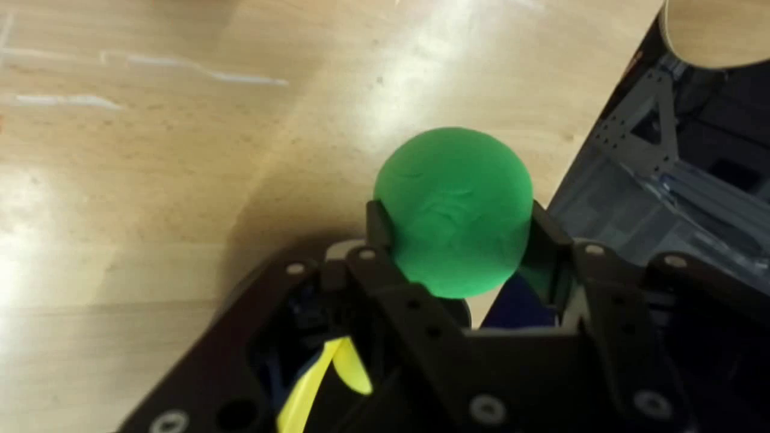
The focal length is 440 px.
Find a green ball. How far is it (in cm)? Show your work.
Pixel: (454, 211)
Opposite edges: (394, 232), (532, 187)
Size in the image = √((532 − 394)² + (232 − 187)²) = 145 px
Physical size ≈ 4.9 cm
Distance from the camera = focal length × physical size ÷ size in the image = 440 × 4.9 ÷ 145 = 14.9 cm
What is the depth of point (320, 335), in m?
0.12
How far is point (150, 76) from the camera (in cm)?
19.0
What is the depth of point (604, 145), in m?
1.50
